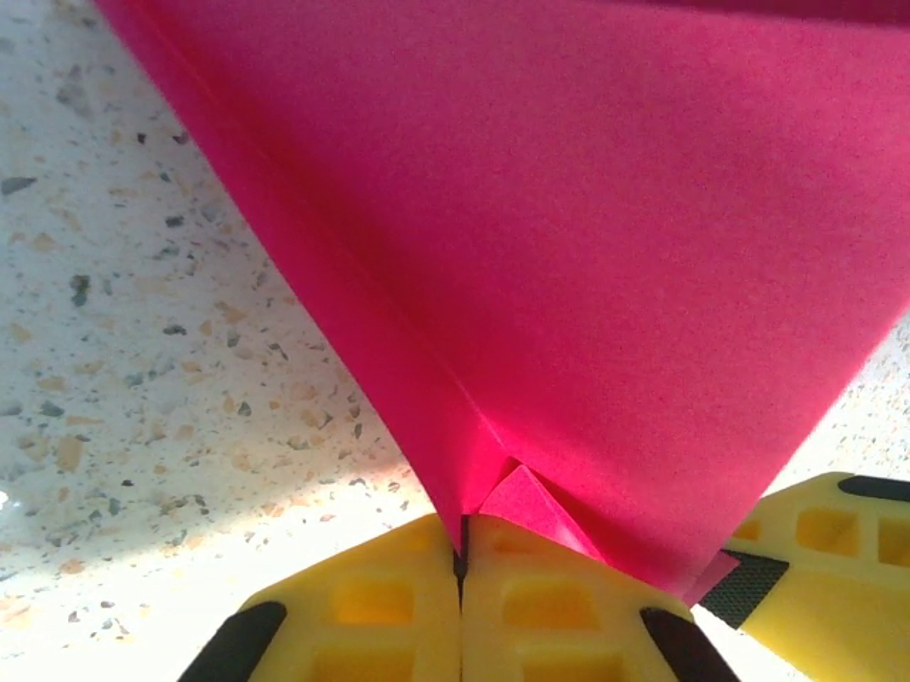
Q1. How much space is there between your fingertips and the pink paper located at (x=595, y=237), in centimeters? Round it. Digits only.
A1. 6

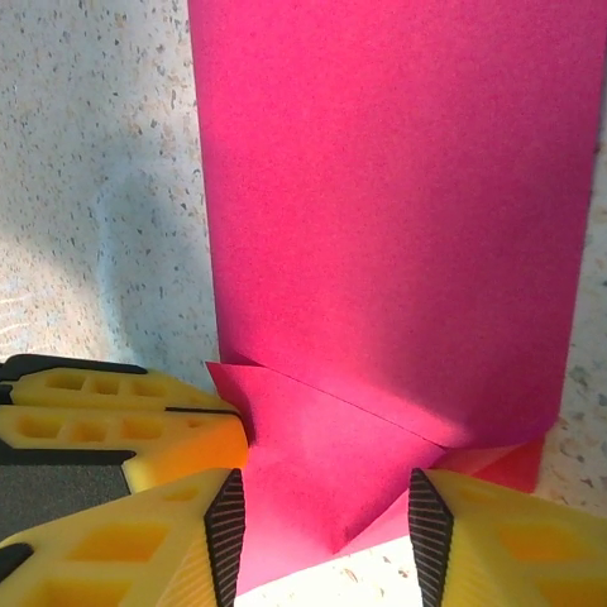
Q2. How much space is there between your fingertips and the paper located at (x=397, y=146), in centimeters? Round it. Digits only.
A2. 7

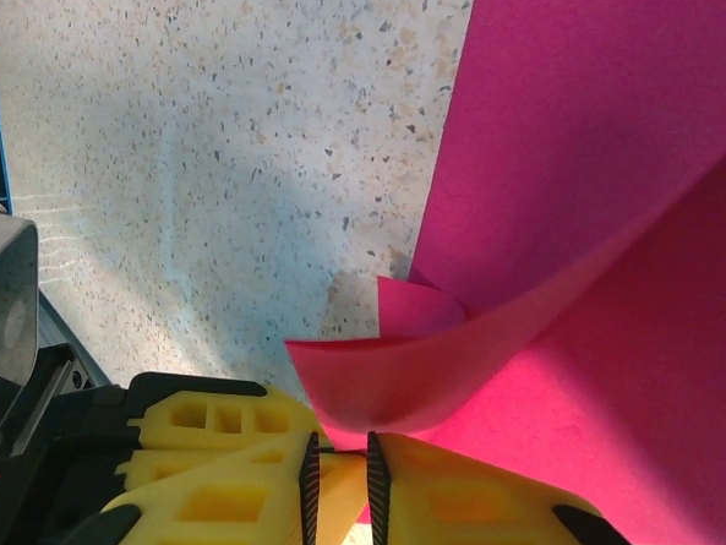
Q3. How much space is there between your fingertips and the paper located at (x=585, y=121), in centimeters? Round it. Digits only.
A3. 8

